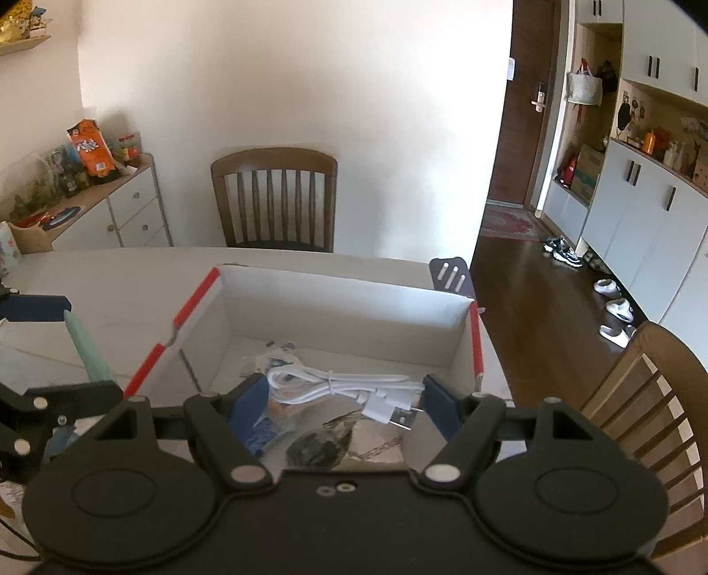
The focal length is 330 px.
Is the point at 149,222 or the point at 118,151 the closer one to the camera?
the point at 118,151

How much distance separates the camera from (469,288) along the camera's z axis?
15.68 inches

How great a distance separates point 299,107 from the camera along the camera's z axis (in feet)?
3.052

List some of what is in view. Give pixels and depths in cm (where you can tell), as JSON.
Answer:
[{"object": "red-and-white box", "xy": [336, 292], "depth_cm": 33.1}, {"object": "bundled white USB cable", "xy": [341, 385]}]

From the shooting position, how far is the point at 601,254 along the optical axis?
1.713 meters

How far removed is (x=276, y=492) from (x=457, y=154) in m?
1.170

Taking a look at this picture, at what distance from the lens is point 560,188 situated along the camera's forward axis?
2126 mm

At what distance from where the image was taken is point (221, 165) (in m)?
0.998

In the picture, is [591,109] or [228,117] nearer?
[228,117]

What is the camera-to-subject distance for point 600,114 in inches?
63.49

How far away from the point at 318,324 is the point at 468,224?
1015 millimetres

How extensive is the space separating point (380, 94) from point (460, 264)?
0.783 metres

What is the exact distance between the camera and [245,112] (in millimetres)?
936

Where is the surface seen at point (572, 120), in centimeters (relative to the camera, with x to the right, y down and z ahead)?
(179.5, -146.6, 187.4)

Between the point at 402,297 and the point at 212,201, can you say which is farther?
the point at 212,201

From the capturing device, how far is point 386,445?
256mm

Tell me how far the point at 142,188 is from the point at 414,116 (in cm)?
98.6

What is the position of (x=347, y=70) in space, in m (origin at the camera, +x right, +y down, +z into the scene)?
(0.000, -0.729, 0.843)
